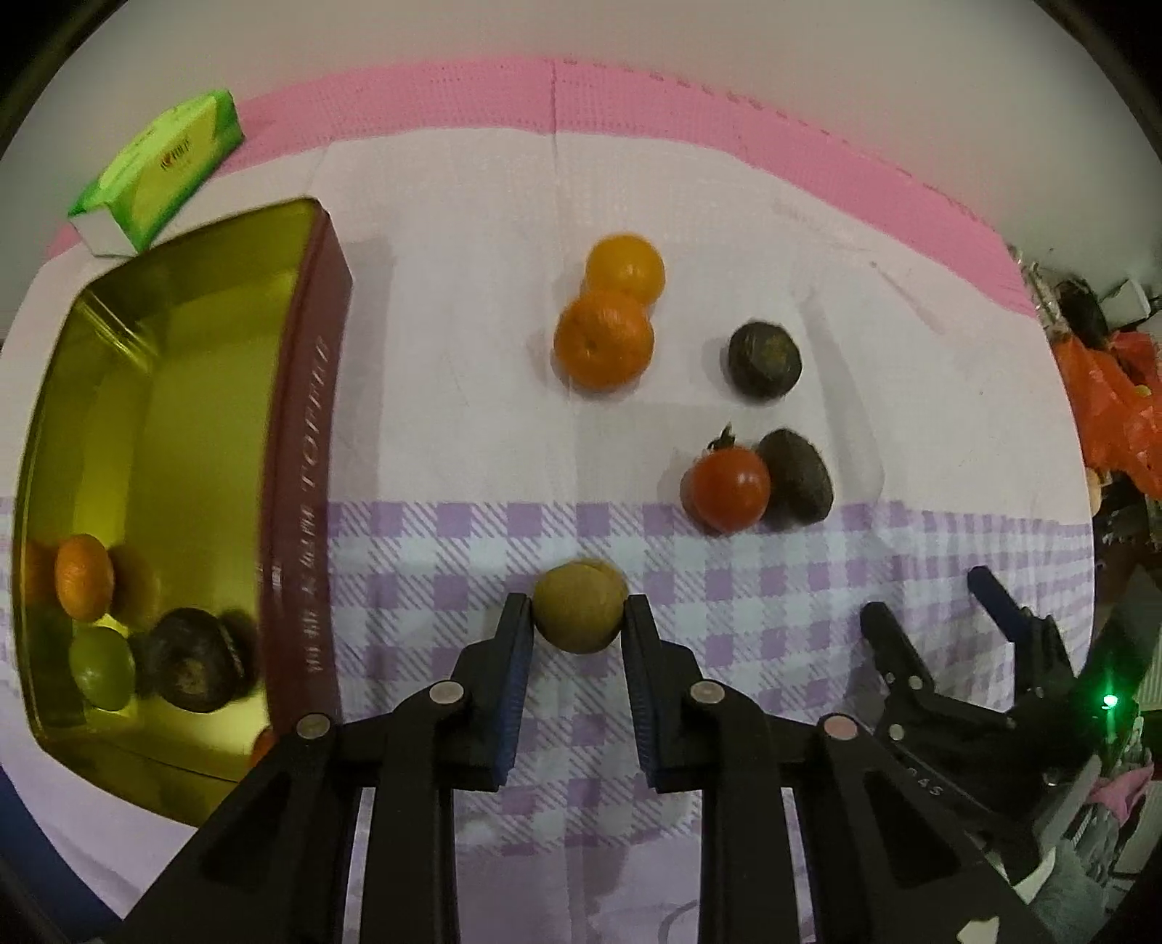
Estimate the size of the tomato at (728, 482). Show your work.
Physical size: about 3.1 cm
Opposite edges: (728, 448), (728, 534)
Size in the image = 534 - 448 = 86 px
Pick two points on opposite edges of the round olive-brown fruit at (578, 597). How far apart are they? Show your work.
Physical size: about 2.8 cm
Opposite edges: (567, 652), (588, 557)
Size in the image = sqrt((588 - 567)^2 + (652 - 557)^2) = 97 px
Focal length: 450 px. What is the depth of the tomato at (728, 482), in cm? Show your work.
Depth = focal length * physical size / size in the image = 450 * 3.1 / 86 = 16.2 cm
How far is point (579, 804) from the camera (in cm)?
13.7
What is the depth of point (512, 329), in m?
0.179
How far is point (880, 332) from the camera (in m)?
0.216
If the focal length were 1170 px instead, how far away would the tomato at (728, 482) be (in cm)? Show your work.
Depth = focal length * physical size / size in the image = 1170 * 3.1 / 86 = 42.2 cm
